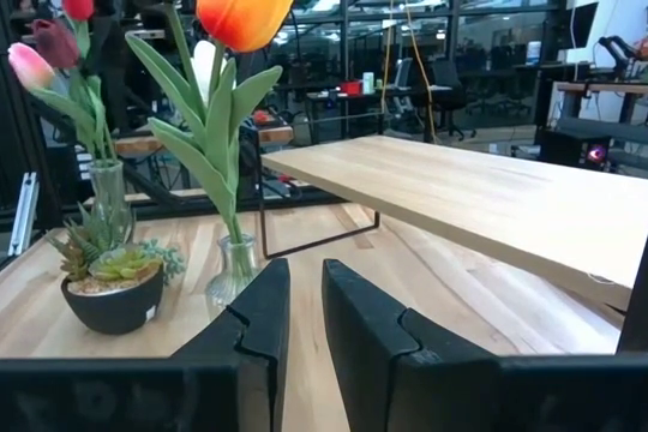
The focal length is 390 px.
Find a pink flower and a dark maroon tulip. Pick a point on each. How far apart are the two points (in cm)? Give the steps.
Pink flower: pixel (34, 71), depth: about 39.7 cm
Dark maroon tulip: pixel (55, 40), depth: about 38.8 cm
Offset across the image: about 3.9 cm
Depth offset = 39.7 - 38.8 = 0.9 cm
Total distance = sqrt(offset across the image^2 + depth offset^2) = sqrt(3.9^2 + 0.9^2) = 4.0 cm
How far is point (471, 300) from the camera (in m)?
0.418
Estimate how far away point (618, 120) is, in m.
3.176
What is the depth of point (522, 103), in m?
4.453
